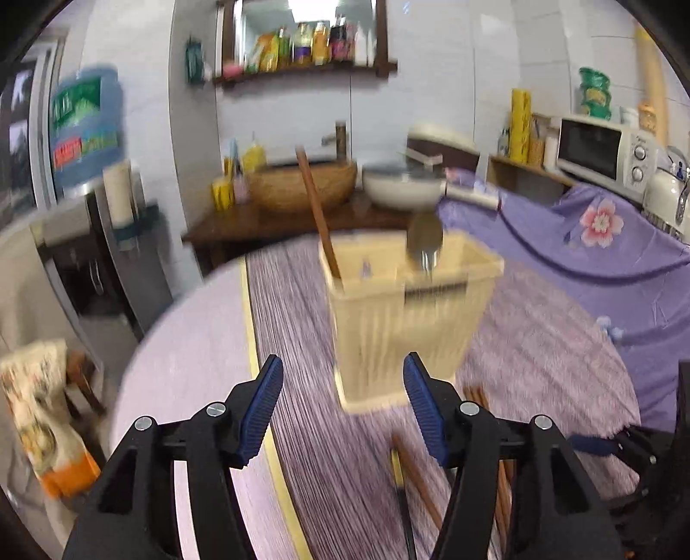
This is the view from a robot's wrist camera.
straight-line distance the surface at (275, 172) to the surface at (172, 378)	616 millimetres
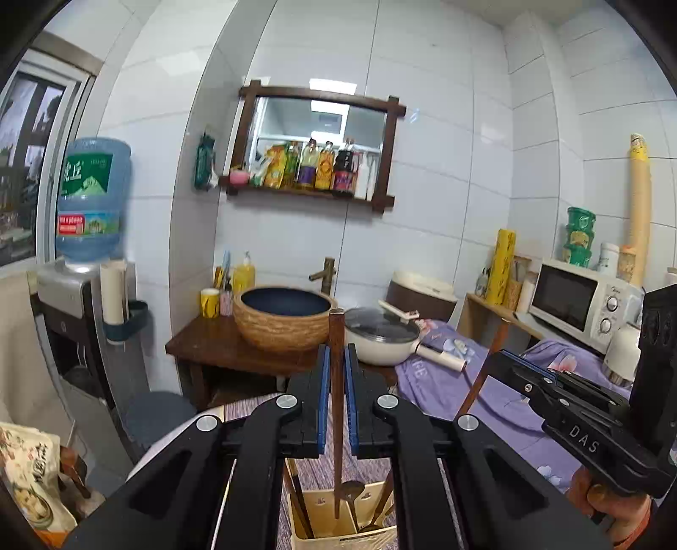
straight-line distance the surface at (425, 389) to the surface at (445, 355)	135 millimetres
